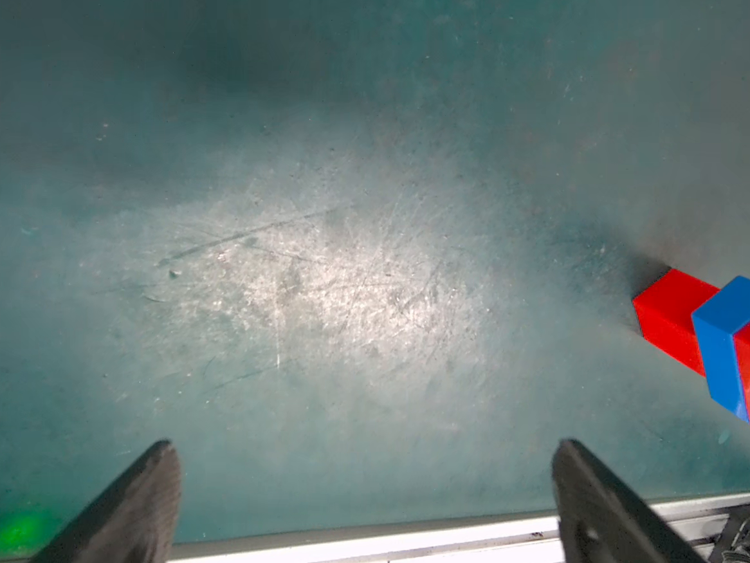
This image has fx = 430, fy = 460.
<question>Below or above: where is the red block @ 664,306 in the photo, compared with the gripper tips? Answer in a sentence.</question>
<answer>The red block @ 664,306 appears above the gripper tips in the photo.</answer>
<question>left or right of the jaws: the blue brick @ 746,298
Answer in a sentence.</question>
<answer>The lateral correction needed for the blue brick @ 746,298 is to the right.</answer>
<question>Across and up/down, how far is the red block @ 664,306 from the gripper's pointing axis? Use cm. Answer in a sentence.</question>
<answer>In the gripper's own frame, pointing the fingers straight at the red block @ 664,306 calls for a shift of 16.0 cm right and 5.0 cm down.</answer>
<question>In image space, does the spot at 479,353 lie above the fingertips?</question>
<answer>Yes.</answer>
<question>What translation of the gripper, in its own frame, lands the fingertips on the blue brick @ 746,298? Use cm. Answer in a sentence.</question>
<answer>The TCP reaches the blue brick @ 746,298 after a tool-frame translation of 17.3 cm right, 2.6 cm down and 10.0 cm forward.</answer>
